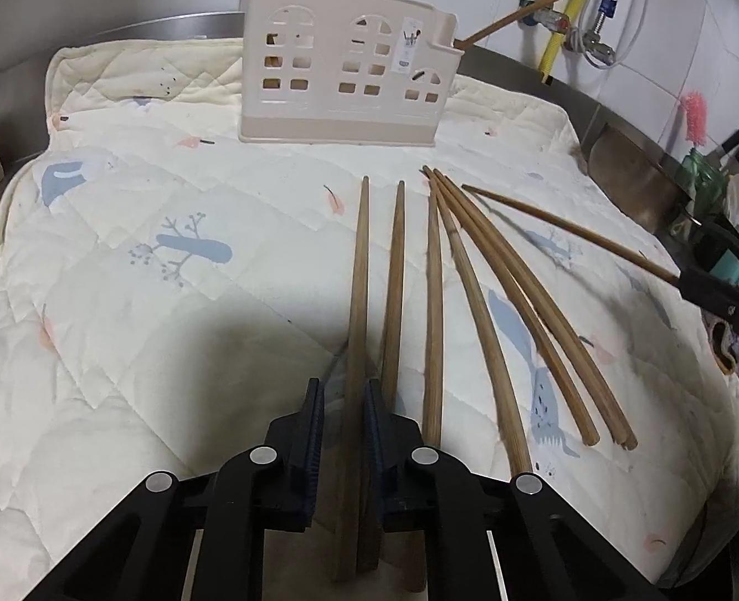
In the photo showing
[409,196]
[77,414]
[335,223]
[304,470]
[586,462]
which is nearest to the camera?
[304,470]

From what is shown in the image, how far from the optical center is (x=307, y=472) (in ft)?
0.228

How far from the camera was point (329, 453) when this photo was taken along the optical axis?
0.115 metres

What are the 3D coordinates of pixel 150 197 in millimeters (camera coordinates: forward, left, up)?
(183, 142, 68)

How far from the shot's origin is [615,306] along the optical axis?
216 mm

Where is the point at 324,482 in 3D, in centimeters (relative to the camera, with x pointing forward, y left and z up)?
(10.7, 1.5, -6.4)

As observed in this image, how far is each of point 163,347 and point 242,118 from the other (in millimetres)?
209

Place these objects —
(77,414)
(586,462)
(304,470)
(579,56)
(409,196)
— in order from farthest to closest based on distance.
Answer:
(579,56) → (409,196) → (586,462) → (77,414) → (304,470)

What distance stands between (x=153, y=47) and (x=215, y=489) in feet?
1.165

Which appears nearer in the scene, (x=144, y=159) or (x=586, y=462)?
(x=586, y=462)

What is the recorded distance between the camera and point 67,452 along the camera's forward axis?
0.082 m

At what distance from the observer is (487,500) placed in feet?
0.209

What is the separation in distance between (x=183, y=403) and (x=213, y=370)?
1.9cm

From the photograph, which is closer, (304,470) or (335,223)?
(304,470)

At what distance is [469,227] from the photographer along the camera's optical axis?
22.2 centimetres

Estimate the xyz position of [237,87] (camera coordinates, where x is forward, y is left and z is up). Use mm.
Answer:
(273, 127, 213)

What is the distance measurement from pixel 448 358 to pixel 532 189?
0.809 feet

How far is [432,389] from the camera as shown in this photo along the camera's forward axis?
14.0 centimetres

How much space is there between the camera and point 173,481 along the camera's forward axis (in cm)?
5.9

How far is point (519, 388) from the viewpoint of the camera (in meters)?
0.151

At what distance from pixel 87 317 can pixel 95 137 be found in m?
0.214

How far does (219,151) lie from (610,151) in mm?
480
